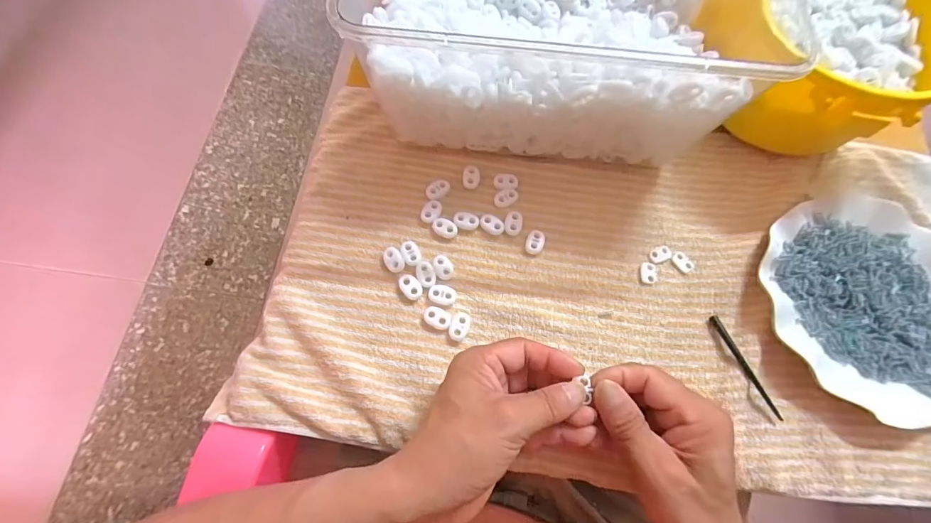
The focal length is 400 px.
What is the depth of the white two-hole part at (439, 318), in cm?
31.7
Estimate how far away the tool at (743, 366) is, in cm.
31.5
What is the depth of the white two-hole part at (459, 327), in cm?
31.6
